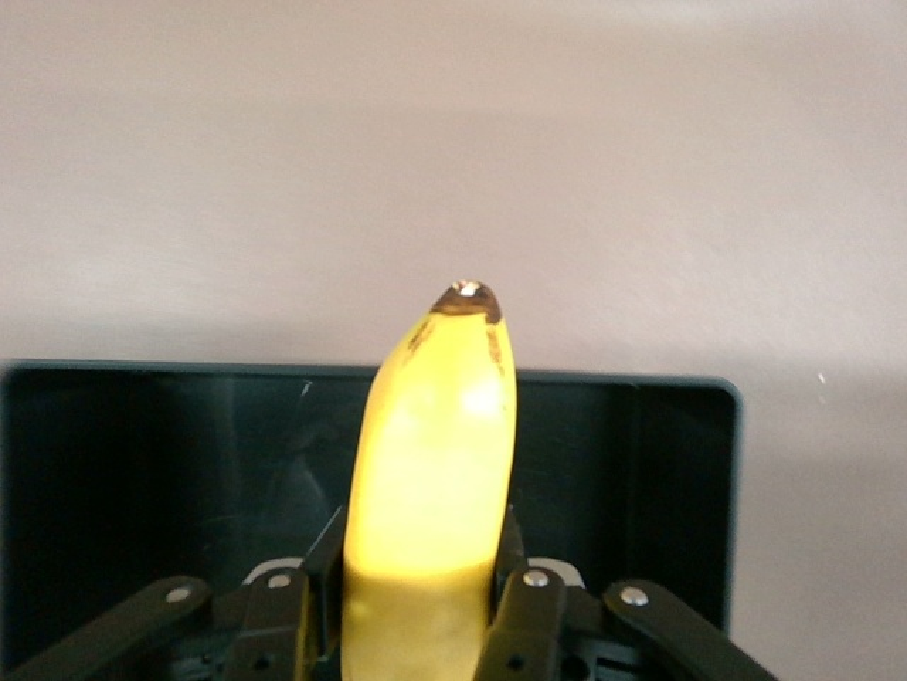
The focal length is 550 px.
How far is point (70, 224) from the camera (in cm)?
31.9
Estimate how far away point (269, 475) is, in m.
0.330
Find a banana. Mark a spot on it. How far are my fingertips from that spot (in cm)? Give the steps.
Where the fingertips would meet: pixel (423, 554), depth ≈ 16.4 cm
Banana: pixel (440, 422), depth ≈ 11.7 cm
Forward = object depth − fingertip depth = 11.7 − 16.4 = -4.7 cm
Right of the fingertips ≈ 0.7 cm
Down from the fingertips ≈ -4.6 cm
Straight-line distance = √(forward² + right² + down²) = √((-4.7)² + 0.7² + (-4.6)²) = 6.6 cm
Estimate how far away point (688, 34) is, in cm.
32.9
